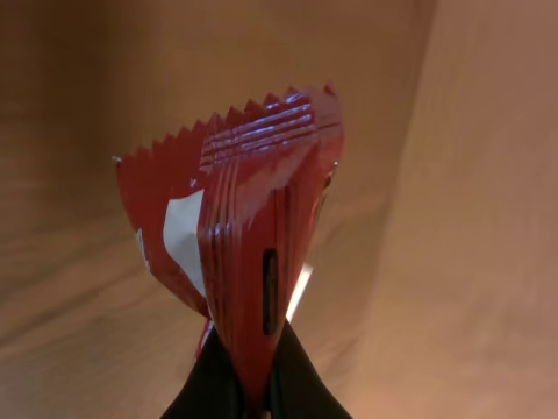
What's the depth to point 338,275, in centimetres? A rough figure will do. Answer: 46
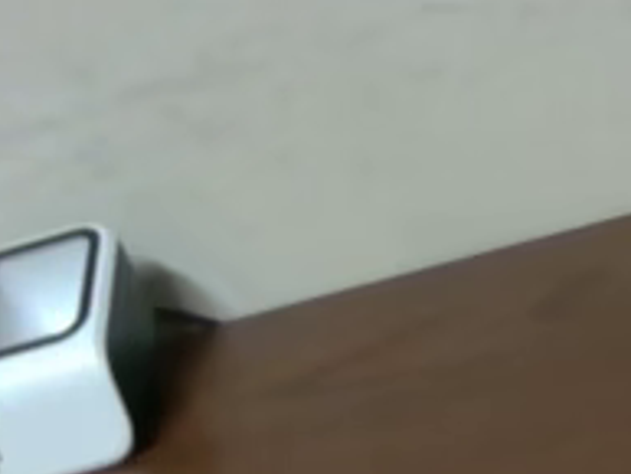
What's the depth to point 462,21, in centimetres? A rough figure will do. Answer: 55
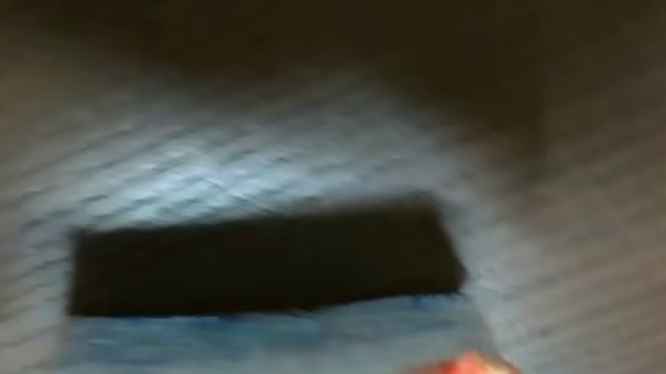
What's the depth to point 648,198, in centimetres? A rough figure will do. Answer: 12
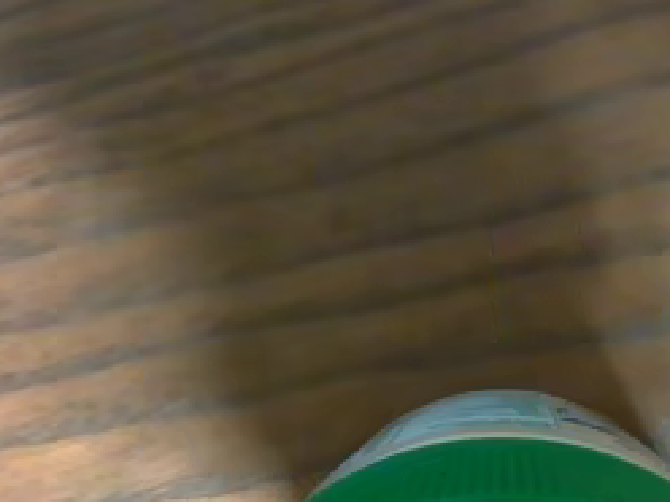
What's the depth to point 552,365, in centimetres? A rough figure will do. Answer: 14
